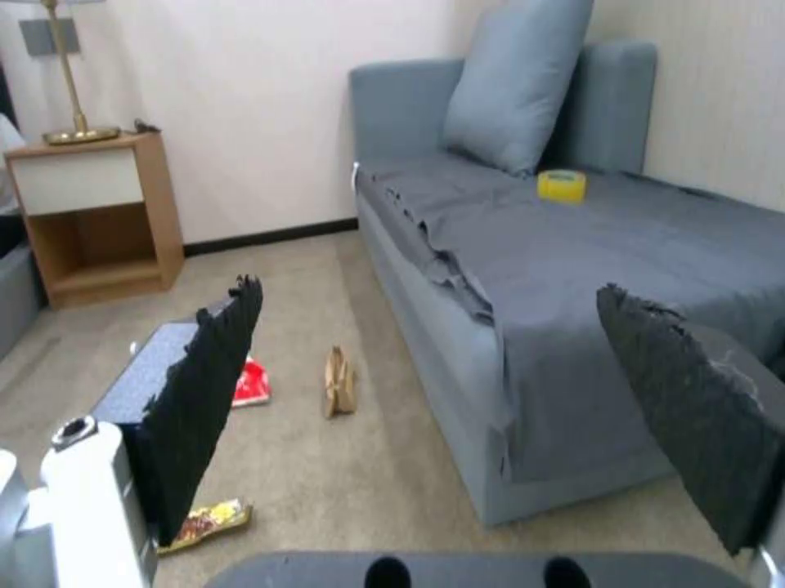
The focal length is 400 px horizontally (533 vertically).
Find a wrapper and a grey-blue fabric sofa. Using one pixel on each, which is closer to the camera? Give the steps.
Wrapper: at (208, 520), depth: about 72.6 cm
Grey-blue fabric sofa: at (572, 278), depth: about 65.4 cm
Compare the depths: 65.4 < 72.6
Answer: grey-blue fabric sofa
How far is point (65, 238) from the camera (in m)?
1.555
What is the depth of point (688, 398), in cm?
8.0
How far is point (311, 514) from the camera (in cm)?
74.4
